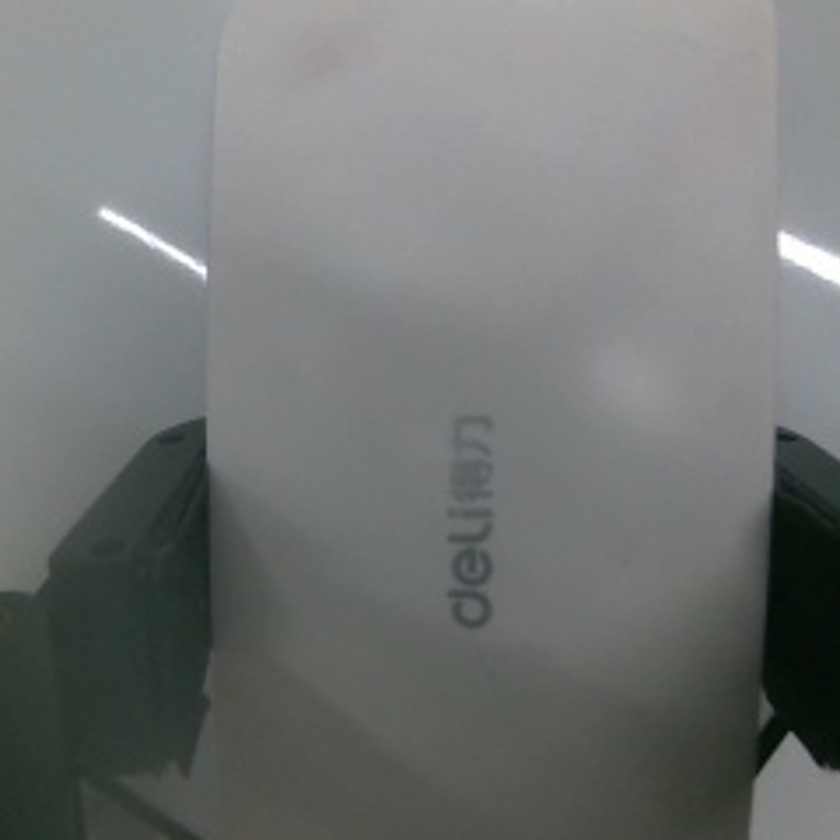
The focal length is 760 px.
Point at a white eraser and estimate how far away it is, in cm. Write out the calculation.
Position in the image: (495, 253)
Edge pixels: (211, 420), (771, 420)
Size in pixels = 771 - 211 = 560 px
Real size ≈ 6.2 cm
Depth = focal length × real size / size in pixels = 760 × 6.2 / 560 = 8.4 cm
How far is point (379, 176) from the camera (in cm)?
8.5
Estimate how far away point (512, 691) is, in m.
0.084
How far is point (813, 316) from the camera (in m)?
0.101
